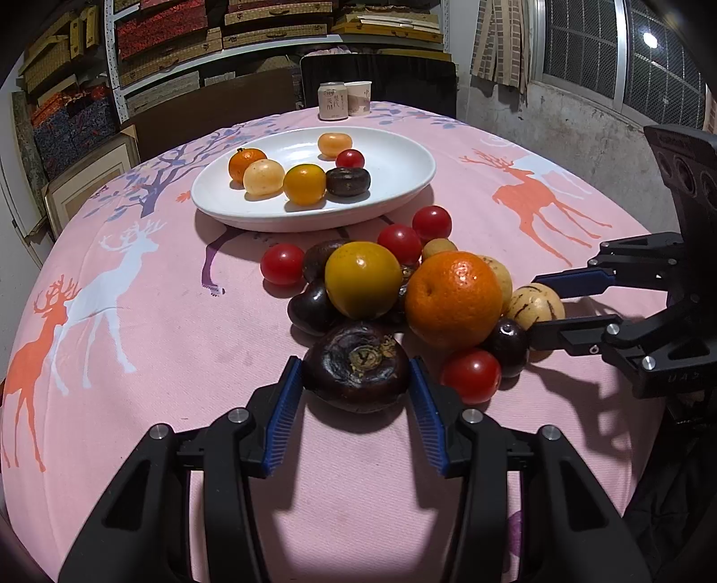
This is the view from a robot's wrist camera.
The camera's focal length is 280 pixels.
If you trim the photo inward from its right edge, which gets cut off first, the cherry tomato at pixel (471,371) or the dark purple fruit at pixel (357,367)?
the cherry tomato

Suppose someone exchanges the positions of the dark purple fruit at pixel (357,367) and the cherry tomato at pixel (471,371); where would the dark purple fruit at pixel (357,367) sit relative to the cherry tomato at pixel (471,371) in the photo, right or left?
right

